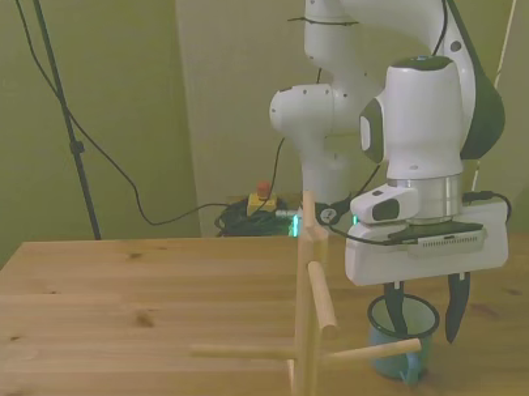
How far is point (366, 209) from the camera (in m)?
0.590
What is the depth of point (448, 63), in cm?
55.5
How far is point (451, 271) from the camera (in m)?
0.633
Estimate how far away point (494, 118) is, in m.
0.630
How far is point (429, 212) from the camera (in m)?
0.584
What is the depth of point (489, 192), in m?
0.621
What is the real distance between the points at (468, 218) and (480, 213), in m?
0.015
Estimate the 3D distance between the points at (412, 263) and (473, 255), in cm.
7.6
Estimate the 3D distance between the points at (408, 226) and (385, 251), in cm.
3.9
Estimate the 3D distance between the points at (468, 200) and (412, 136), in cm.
12.0
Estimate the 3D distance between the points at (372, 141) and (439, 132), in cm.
9.4
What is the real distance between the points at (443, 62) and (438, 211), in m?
0.159
